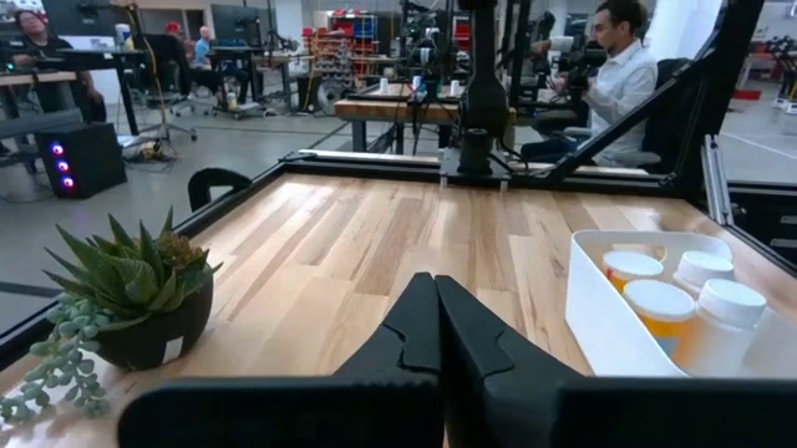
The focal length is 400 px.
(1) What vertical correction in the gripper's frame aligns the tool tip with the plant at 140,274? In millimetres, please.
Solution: The up/down offset of the plant at 140,274 from the tool axis, in the gripper's frame, is 64 mm down.
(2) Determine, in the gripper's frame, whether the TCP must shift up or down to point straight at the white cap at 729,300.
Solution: For pointing at the white cap at 729,300, the required vertical shift in the tool frame is down.
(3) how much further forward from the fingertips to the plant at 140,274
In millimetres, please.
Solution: The forward offset of the plant at 140,274 from the gripper's fingertips along the gripper's pointing direction is 140 mm.
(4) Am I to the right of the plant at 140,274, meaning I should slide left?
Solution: Yep.
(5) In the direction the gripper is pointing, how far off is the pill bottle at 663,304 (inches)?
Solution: Moving straight along its axis, the tool tip reaches the level of the pill bottle at 663,304 after 6.1 in.
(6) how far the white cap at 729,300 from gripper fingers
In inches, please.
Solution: The separation between the fingertips and the white cap at 729,300 measures 11.3 in.
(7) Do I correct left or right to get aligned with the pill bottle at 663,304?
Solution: The pill bottle at 663,304 lies to the gripper's right.
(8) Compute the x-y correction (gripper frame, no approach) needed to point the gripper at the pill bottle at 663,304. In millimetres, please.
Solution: The sideways and vertical offset from the gripper's axis to the pill bottle at 663,304 is 178 mm right and 96 mm down.
